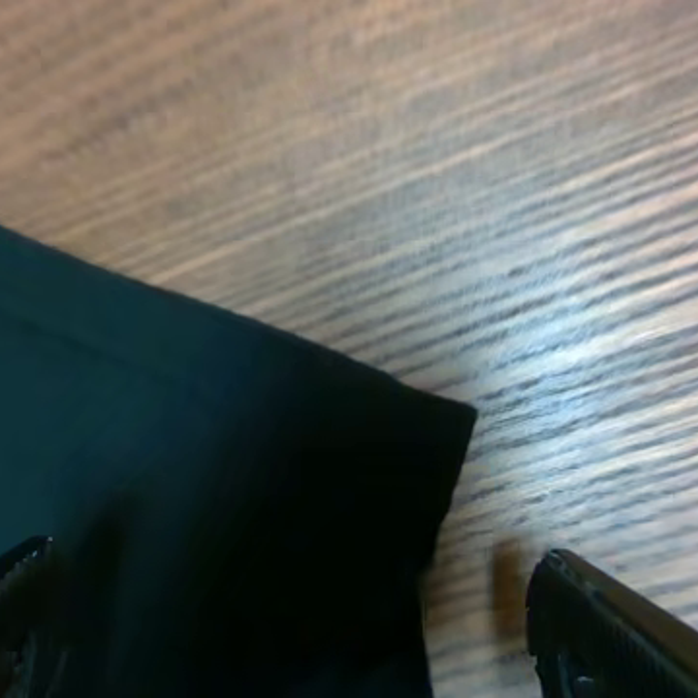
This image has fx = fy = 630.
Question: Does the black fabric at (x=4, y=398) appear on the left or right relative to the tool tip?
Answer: left

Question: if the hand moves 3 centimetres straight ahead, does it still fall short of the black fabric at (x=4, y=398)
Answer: yes

